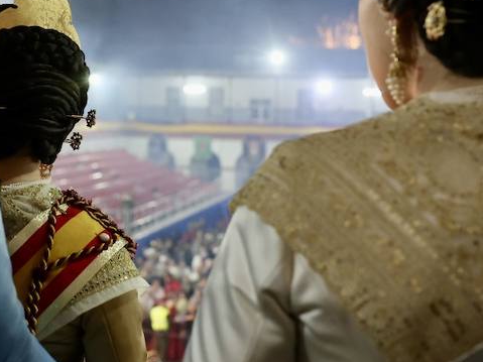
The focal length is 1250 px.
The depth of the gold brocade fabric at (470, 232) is 1123 mm.
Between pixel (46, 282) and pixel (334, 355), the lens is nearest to pixel (334, 355).
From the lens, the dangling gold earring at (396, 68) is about 1287 mm away.
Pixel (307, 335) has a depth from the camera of 1155 mm.
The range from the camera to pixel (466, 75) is 1229 mm.
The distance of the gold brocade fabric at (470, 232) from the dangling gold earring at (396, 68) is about 222 mm.
